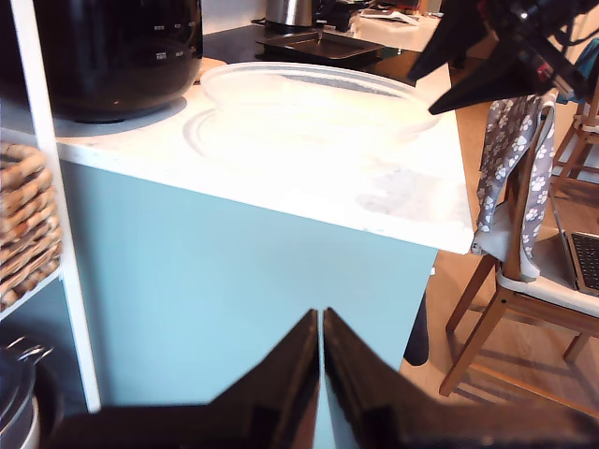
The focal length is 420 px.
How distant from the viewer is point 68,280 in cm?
43.6

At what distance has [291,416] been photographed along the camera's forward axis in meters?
0.084

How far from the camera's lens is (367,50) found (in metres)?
1.148

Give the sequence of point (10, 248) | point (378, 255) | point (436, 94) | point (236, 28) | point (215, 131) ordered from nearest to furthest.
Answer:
point (10, 248) → point (378, 255) → point (215, 131) → point (436, 94) → point (236, 28)

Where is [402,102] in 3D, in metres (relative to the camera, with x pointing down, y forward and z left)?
(-0.217, 0.705, -0.154)

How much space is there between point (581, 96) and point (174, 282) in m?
0.433

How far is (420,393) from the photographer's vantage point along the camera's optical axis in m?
0.081

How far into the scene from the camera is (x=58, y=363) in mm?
545

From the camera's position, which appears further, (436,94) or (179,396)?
(436,94)

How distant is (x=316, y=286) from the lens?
17.80 inches

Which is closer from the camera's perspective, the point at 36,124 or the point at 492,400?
the point at 36,124

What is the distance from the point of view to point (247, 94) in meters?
0.661

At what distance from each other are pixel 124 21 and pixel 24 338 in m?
0.404

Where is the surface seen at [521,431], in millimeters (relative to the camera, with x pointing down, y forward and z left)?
(25, 53, -26)

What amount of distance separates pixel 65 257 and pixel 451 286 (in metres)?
1.681

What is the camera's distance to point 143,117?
0.513 metres

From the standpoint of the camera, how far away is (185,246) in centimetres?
46.4

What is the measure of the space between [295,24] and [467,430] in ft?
4.989

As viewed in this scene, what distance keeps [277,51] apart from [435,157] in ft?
2.161

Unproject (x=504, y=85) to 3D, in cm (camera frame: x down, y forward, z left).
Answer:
(-12.3, 35.4, -16.2)

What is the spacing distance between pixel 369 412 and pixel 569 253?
4.221 feet

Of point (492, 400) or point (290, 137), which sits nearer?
point (290, 137)

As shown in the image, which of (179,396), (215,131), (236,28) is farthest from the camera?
(236,28)
